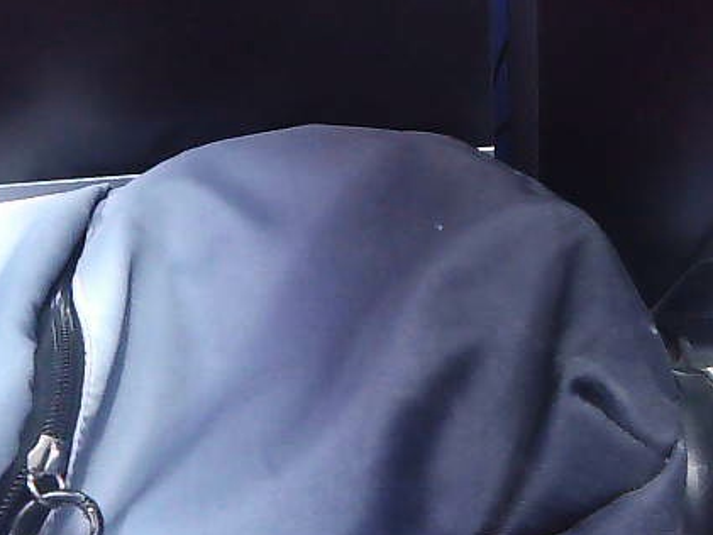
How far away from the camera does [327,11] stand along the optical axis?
42.5cm

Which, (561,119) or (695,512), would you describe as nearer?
(695,512)

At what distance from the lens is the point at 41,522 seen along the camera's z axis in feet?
0.786

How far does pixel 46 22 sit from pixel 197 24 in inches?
3.23

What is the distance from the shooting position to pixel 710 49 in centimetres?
41.7

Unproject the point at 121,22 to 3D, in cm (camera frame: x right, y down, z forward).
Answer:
(-12.8, -13.3, 42.6)

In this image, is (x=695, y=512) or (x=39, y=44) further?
(x=39, y=44)

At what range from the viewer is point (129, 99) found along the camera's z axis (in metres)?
0.442

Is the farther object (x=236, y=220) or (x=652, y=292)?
(x=652, y=292)

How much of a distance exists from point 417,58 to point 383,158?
154 millimetres

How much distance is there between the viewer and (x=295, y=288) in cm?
27.5

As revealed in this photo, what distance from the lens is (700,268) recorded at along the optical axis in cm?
47.2

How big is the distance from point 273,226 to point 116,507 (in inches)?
4.52

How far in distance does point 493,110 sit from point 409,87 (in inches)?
2.02

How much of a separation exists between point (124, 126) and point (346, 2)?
144 mm

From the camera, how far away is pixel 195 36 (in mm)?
429

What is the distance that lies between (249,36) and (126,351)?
223 mm

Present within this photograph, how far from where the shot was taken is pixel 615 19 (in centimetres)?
41.7

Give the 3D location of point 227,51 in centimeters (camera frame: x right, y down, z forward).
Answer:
(-7.1, -11.9, 43.2)

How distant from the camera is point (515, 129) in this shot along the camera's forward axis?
46.1cm

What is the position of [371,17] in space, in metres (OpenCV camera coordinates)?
(0.008, -0.135, 0.427)
